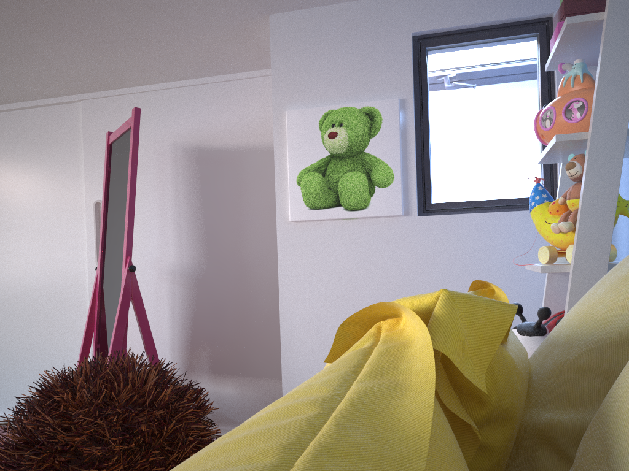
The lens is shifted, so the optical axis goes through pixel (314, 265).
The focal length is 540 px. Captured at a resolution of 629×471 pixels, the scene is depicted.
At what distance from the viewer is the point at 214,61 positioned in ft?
8.26

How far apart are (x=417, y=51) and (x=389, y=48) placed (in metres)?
0.11

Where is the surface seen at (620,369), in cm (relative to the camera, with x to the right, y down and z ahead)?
(27, 9, 48)

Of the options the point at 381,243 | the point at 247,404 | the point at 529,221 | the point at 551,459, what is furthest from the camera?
the point at 247,404

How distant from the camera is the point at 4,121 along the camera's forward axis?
3021 millimetres

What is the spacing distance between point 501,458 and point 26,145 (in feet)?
10.3

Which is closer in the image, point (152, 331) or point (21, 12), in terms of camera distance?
point (21, 12)

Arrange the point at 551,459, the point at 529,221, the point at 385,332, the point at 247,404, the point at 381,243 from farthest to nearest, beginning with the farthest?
the point at 247,404 → the point at 381,243 → the point at 529,221 → the point at 551,459 → the point at 385,332

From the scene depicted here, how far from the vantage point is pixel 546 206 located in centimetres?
147

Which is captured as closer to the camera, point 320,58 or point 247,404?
point 320,58

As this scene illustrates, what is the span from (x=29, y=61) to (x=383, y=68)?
5.55 feet

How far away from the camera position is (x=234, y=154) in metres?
2.64

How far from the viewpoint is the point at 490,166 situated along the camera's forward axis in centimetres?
203

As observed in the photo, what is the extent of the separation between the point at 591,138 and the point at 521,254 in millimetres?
779

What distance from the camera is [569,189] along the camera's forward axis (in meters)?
1.39

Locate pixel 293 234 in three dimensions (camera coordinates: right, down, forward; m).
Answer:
(-0.08, -0.12, 2.18)

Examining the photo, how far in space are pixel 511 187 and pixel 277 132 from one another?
930 millimetres

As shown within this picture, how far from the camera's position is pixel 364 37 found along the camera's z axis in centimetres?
209

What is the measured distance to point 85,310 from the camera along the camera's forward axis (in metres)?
2.90

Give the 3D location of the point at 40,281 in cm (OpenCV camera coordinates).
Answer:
(-150, 9, 298)

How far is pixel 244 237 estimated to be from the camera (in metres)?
2.63

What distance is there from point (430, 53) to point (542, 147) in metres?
0.55

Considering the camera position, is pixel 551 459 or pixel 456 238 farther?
pixel 456 238
